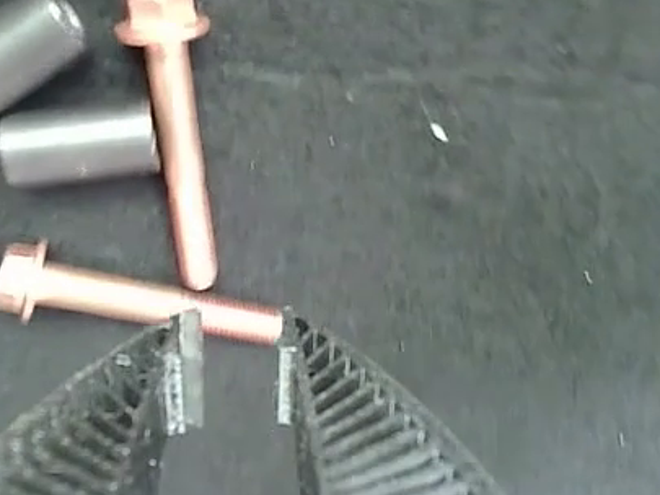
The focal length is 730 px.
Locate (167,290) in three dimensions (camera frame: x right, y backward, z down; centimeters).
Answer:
(-4.4, -19.5, 1.2)

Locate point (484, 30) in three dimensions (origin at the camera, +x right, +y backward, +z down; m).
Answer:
(0.037, -0.183, -0.053)

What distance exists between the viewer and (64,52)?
0.557ft

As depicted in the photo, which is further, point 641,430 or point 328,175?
point 641,430

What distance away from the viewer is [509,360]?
21.5cm

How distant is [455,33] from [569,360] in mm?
99

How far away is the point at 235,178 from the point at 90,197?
0.038 meters

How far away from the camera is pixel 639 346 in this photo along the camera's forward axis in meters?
0.218

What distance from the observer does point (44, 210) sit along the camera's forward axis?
0.184 metres

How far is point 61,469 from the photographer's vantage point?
3.57 inches

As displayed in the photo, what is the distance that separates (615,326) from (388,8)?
0.109 meters

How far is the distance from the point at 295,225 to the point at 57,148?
0.063 m

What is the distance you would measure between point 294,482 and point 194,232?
0.284ft

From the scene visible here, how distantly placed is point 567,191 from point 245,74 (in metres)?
0.090

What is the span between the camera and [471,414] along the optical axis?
22.0cm

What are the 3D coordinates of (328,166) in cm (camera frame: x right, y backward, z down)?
(0.0, -19.0, -2.1)

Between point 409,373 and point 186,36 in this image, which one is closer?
point 186,36

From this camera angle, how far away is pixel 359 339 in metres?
0.207

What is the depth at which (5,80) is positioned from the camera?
0.171 m

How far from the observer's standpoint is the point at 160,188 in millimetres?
186

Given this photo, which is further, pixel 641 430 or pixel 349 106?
pixel 641 430
